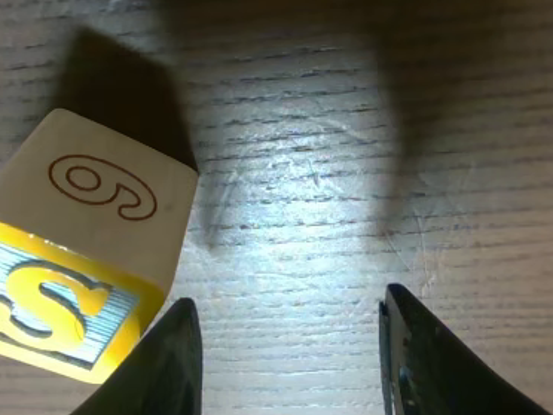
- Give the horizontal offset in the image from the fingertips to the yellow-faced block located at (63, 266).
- Left by 3.0 centimetres.
